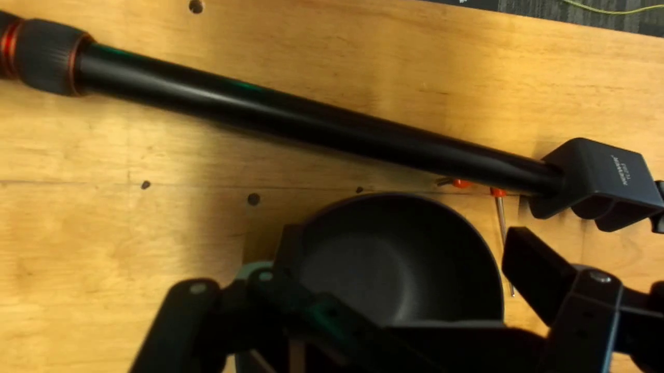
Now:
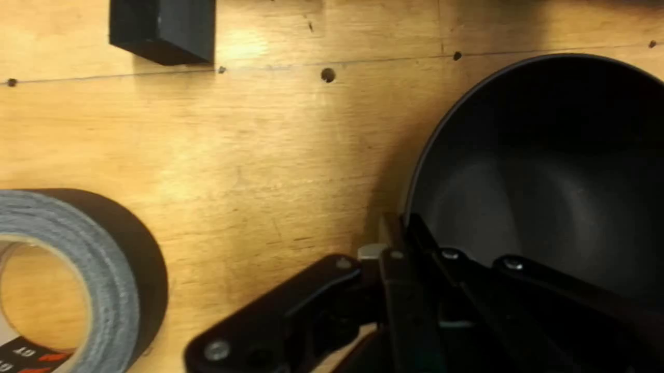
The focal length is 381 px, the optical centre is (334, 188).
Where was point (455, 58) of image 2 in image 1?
[142, 187]
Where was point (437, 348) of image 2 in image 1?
on the gripper
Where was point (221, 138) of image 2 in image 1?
out of view
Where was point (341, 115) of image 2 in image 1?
out of view
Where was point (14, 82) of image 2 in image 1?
out of view
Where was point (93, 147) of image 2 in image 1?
out of view
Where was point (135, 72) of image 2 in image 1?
out of view
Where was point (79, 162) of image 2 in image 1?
out of view
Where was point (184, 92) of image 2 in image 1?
out of view
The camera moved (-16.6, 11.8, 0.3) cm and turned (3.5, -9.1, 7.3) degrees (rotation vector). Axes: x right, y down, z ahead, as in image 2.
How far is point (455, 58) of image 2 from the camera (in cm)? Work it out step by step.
In image 1: (142, 187)
Lens distortion: small
With the camera's turn undone = (142, 187) rotated by (-3.5, 9.1, -7.3) degrees = (215, 229)
Parallax in x = 215 - 455 = -240 px
Pixels from centre = 215 - 334 = -119 px
Depth = (focal length * move right - pixels from centre * move ahead) / parallax = (381 * (-16.6) - (-119) * 0.3) / (-240) = (-6324.6 - (-35.7)) / (-240) = -6288.9 / (-240) = 26.2 cm
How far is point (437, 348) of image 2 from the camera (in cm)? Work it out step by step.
In image 1: it moves with the camera, so can't triangulate
Estimated depth: about 7.6 cm
